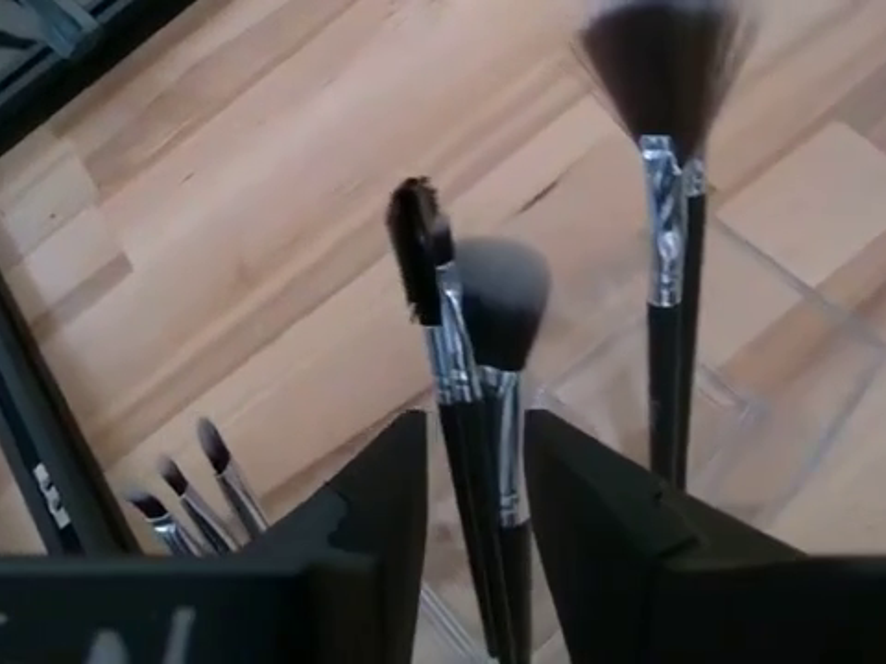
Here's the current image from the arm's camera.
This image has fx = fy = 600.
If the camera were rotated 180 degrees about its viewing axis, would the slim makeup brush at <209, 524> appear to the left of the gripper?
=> No.
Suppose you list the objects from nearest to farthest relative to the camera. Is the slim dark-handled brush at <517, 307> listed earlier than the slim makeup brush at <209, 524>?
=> Yes.
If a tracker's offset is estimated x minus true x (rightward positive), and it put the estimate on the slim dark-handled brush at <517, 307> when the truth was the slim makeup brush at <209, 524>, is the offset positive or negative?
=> Positive.
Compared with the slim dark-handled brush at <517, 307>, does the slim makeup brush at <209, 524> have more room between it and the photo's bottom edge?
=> No.
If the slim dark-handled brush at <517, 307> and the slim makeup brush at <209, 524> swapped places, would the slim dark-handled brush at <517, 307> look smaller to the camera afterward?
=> Yes.
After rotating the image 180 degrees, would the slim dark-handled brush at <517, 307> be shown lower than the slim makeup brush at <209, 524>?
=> Yes.
